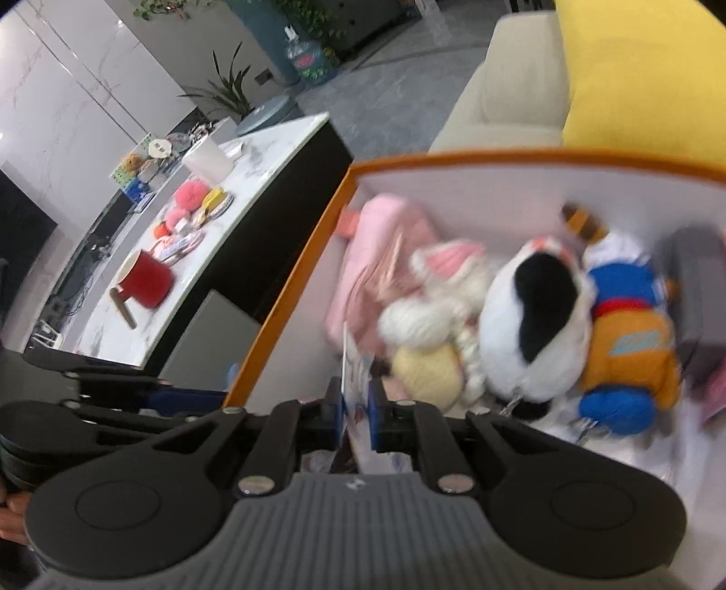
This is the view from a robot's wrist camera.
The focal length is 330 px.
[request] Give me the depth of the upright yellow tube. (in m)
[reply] upright yellow tube not visible
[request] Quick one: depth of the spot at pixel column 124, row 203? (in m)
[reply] about 1.627m
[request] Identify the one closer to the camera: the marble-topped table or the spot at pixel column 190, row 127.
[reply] the marble-topped table
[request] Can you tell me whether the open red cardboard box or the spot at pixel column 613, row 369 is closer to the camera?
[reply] open red cardboard box not visible
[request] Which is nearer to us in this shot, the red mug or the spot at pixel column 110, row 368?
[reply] the spot at pixel column 110, row 368
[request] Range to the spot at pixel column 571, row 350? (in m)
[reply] about 0.146m
